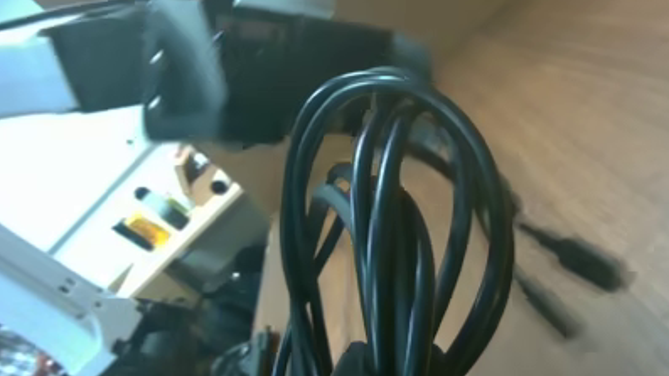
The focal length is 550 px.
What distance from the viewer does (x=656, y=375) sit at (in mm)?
278

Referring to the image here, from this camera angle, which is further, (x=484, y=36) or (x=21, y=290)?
(x=484, y=36)

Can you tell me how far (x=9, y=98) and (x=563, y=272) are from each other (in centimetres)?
38.0

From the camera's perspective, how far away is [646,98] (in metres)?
0.425

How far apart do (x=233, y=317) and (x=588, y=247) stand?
82.71 inches

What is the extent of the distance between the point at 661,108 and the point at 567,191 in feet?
0.324

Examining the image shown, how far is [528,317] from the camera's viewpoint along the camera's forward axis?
0.380 metres

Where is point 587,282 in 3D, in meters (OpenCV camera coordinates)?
(0.173, 0.065, 0.358)

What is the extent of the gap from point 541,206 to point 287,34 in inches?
11.18

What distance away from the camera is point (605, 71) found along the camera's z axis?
495mm

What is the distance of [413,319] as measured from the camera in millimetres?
87

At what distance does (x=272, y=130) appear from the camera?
285 millimetres

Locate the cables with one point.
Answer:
[401,263]

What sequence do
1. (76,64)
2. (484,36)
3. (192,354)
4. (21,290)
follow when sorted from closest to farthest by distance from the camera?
(76,64), (21,290), (192,354), (484,36)

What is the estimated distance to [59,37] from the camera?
0.326 m

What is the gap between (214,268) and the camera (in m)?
2.442

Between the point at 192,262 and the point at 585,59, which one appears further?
the point at 192,262

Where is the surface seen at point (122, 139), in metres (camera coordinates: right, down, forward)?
(-0.957, -0.226, 2.613)
